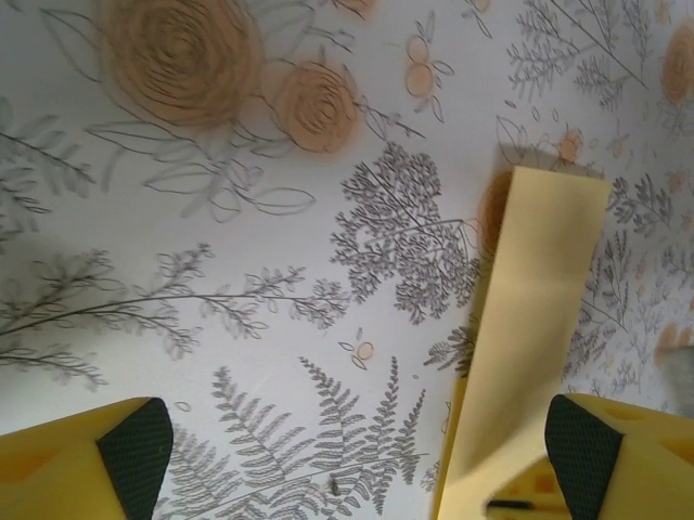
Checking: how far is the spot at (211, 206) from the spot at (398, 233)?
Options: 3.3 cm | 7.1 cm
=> 7.1 cm
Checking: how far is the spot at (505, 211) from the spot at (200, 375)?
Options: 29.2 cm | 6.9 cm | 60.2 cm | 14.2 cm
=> 14.2 cm
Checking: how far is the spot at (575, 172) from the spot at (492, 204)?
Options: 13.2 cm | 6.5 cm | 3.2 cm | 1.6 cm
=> 6.5 cm
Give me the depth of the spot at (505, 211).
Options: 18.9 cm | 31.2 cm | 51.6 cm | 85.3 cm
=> 18.9 cm
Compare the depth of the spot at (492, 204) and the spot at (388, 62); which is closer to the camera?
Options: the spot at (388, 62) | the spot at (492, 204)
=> the spot at (388, 62)
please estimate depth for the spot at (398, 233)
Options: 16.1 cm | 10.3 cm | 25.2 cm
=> 16.1 cm
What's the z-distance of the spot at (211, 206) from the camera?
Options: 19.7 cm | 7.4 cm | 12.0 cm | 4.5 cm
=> 12.0 cm
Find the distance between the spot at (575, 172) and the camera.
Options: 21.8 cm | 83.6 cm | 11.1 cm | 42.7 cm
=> 21.8 cm
